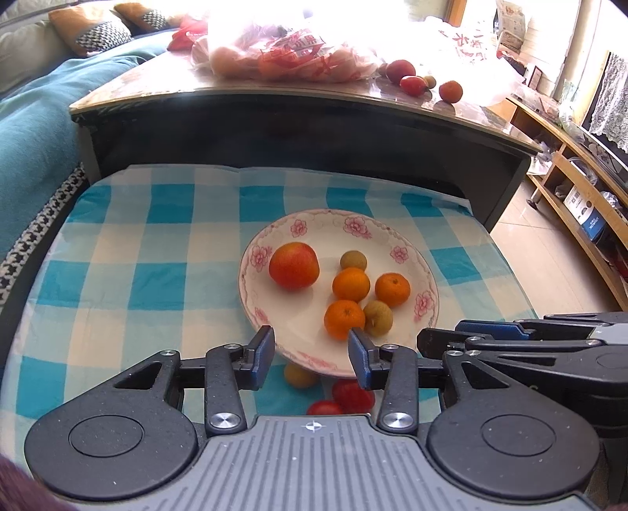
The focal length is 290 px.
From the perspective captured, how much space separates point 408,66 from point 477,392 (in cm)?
42.4

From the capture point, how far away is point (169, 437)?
0.051 meters

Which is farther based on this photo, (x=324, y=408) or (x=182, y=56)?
(x=182, y=56)

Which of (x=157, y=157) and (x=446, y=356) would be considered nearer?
(x=446, y=356)

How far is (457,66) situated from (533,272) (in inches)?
27.95

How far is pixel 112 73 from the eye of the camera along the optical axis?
0.361 metres

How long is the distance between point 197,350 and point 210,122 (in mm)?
233

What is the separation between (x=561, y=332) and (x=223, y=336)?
255mm

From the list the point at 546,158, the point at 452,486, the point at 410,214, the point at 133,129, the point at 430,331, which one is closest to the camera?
the point at 452,486

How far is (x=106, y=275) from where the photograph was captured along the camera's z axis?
0.242 m

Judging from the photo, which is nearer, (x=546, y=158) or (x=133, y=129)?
(x=133, y=129)

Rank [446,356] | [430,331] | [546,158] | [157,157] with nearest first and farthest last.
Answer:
[446,356] < [430,331] < [157,157] < [546,158]

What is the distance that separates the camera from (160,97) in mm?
227

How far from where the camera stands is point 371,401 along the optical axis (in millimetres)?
205

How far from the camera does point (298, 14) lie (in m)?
0.243

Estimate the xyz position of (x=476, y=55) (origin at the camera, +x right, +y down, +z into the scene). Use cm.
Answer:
(33.6, -43.3, 41.6)

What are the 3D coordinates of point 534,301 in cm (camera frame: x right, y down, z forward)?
(67.7, 10.8, 70.7)

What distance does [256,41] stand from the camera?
238mm

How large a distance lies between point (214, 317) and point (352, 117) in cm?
25.4

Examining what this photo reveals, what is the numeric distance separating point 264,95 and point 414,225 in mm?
244

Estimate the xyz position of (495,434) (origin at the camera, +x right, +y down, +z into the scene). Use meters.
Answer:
(0.041, 0.038, 0.049)

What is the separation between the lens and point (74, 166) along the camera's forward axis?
0.281 meters

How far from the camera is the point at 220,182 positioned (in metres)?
0.333
